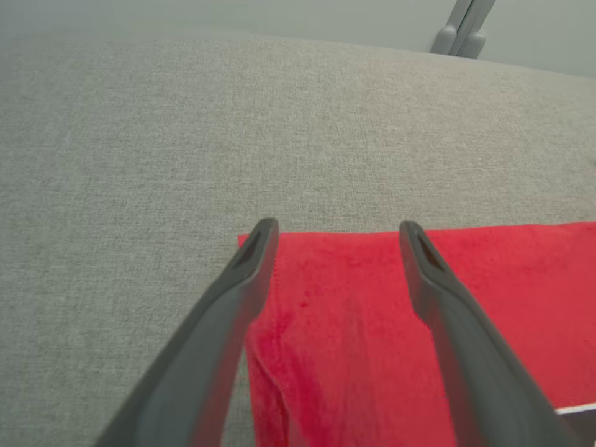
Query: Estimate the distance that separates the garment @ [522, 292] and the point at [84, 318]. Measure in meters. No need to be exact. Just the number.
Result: 0.23
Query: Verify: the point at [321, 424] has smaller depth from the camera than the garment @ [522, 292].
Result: yes
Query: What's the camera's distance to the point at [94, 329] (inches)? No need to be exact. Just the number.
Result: 6
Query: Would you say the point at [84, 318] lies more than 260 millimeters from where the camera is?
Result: no
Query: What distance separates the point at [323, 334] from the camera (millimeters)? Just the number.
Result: 148
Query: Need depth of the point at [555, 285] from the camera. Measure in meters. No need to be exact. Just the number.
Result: 0.16
